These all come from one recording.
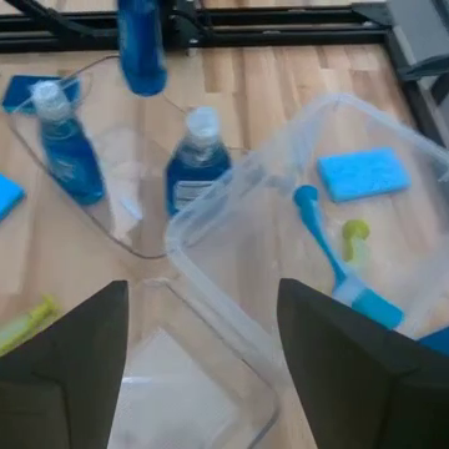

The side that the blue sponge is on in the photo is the right.
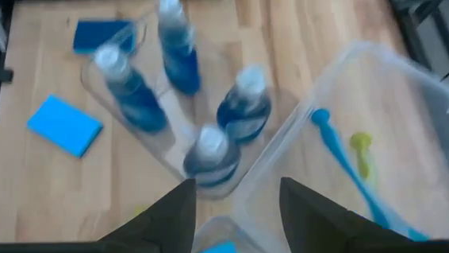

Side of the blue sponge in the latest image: left.
